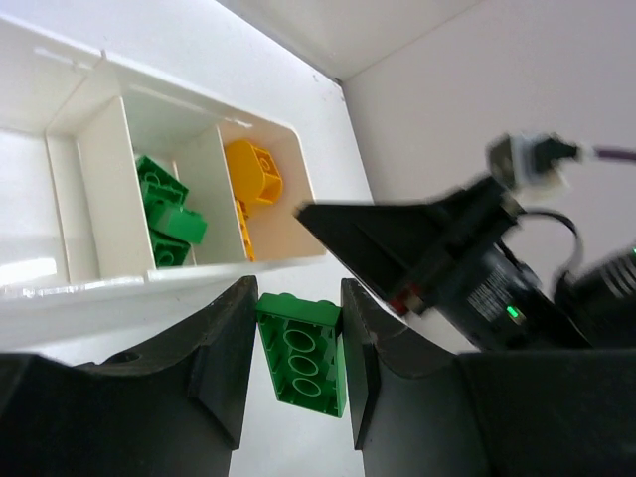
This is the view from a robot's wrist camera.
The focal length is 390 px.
width across the green lego at pixel column 182, row 224	2.3 cm.
length (the green lego at pixel column 182, row 224)	4.3 cm.
estimated 3D distance, the green brick at pixel column 169, row 250 to the green lego at pixel column 182, row 224	2.5 cm.
